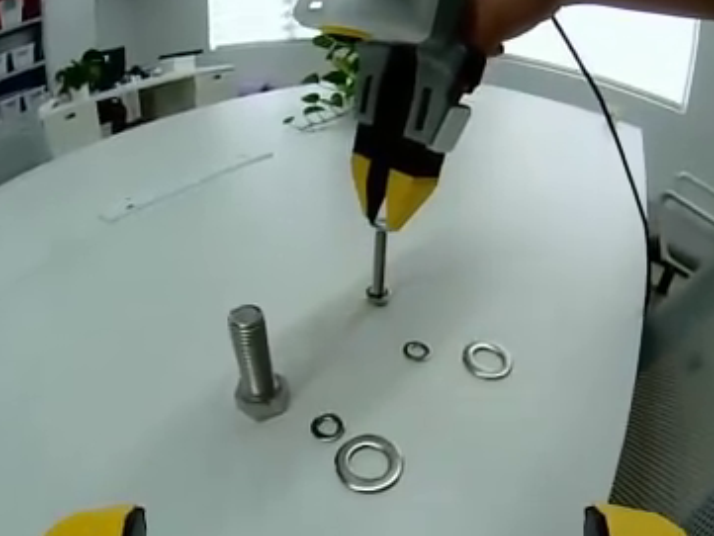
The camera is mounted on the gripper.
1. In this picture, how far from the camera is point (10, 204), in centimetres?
58.6
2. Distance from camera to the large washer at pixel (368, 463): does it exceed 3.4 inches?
Yes
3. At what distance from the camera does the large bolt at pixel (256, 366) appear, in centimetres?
21.8
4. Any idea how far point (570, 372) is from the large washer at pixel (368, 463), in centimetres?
16.5
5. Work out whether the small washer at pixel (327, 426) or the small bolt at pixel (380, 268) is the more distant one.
small bolt
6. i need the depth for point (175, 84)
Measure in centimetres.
254.9
